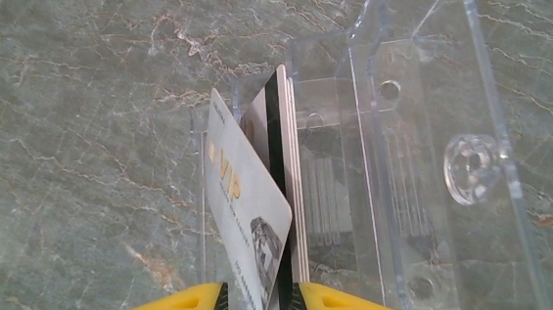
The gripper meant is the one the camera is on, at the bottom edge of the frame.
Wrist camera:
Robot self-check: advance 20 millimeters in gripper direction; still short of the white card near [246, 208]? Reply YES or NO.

YES

